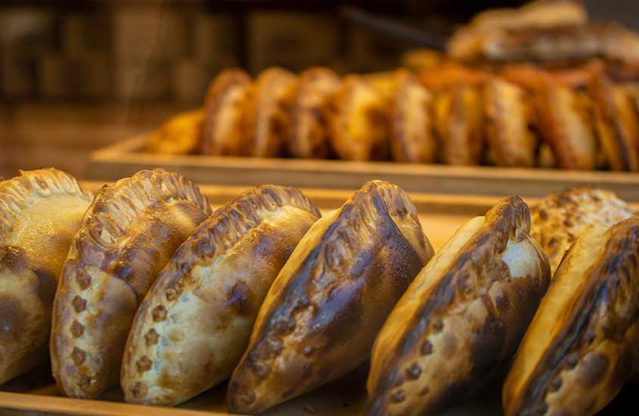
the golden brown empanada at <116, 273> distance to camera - 0.634 meters
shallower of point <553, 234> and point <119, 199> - point <119, 199>
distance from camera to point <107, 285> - 0.631 meters
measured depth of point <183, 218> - 0.675 meters
